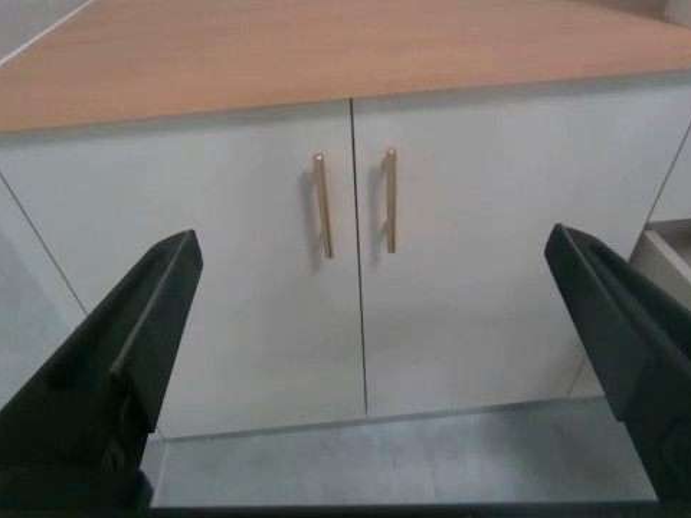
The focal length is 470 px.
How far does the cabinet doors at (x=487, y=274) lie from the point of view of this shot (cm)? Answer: approximately 68.9cm
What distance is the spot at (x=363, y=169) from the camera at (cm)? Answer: approximately 54.9cm
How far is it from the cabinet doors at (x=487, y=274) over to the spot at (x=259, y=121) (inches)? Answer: approximately 15.5in
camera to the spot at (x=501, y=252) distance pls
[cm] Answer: approximately 66.1cm
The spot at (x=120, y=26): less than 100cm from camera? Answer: yep
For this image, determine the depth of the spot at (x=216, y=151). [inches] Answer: approximately 20.3in
